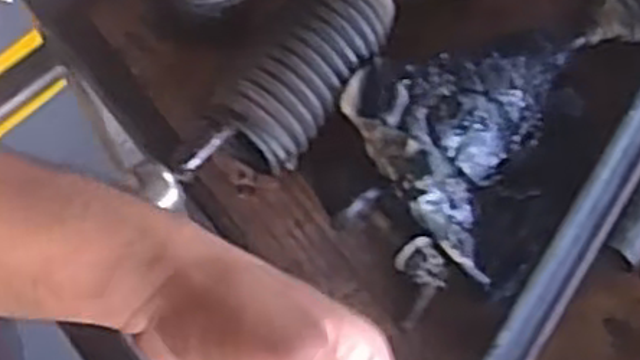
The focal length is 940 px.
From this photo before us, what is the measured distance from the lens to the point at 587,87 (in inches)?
22.97

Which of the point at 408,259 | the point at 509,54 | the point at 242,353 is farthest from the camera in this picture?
the point at 509,54

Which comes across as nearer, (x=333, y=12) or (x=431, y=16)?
(x=333, y=12)

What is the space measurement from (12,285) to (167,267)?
0.061 metres

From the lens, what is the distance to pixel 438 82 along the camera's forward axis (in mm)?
547

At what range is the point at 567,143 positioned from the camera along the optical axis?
22.78 inches

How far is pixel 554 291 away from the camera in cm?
52.8

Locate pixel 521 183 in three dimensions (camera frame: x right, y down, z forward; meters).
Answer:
(0.121, 0.002, 0.572)

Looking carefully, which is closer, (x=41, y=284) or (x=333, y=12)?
(x=41, y=284)

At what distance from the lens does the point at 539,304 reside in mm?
526

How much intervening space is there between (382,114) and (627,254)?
0.158 m

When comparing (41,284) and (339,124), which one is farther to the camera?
(339,124)

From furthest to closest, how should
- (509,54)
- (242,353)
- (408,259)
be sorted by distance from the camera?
(509,54)
(408,259)
(242,353)

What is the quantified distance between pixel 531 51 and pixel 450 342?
17.6 centimetres

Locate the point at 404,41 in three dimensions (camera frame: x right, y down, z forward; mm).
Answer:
(55, -90, 609)

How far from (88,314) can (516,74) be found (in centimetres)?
29.3

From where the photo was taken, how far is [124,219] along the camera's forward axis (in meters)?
0.358

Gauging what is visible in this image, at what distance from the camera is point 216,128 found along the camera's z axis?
1.697 ft

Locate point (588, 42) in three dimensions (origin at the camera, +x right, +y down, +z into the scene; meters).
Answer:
(0.164, -0.084, 0.578)

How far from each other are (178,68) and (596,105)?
256mm

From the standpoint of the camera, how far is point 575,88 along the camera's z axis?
584 mm

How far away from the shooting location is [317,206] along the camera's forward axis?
56.6cm

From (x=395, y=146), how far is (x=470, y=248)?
0.235 feet
